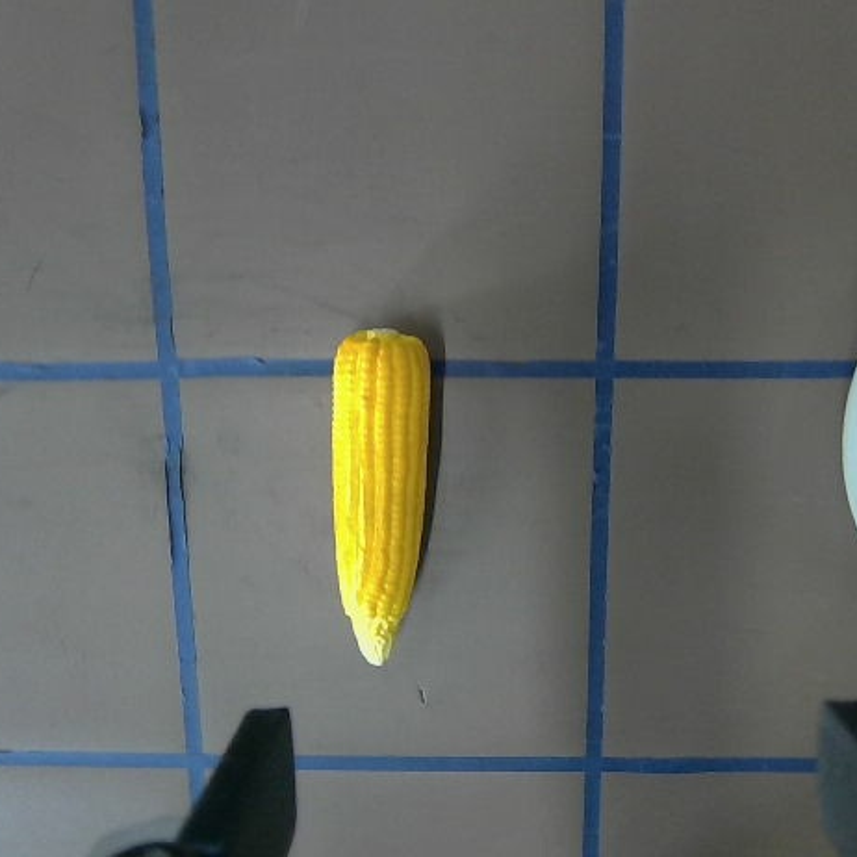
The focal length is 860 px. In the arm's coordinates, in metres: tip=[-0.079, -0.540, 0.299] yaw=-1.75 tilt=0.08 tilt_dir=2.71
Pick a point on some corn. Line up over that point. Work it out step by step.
Corn: at (379, 370)
Going straight down, the gripper lands at: (516, 411)
Offset right in the picture: about -0.068 m
Offset up in the picture: about 0.030 m
Picture right, in the arm's axes = (cos(yaw), sin(yaw)) = (cos(-1.75), sin(-1.75)) = (-0.178, -0.984)
Picture up, in the arm's axes = (-sin(yaw), cos(yaw)) = (0.984, -0.178)
Move = offset right * picture right + offset up * picture up = -0.068 * (-0.178, -0.984) + 0.030 * (0.984, -0.178) = (0.042, 0.062) m
Target = tip + move = (-0.079, -0.540) + (0.042, 0.062) = (-0.037, -0.478) m
Length of the move = sqrt(0.042^2 + 0.062^2) = 0.075 m
Lined up before the move (within 0.02 m)? 0.075 >= 0.02, so no
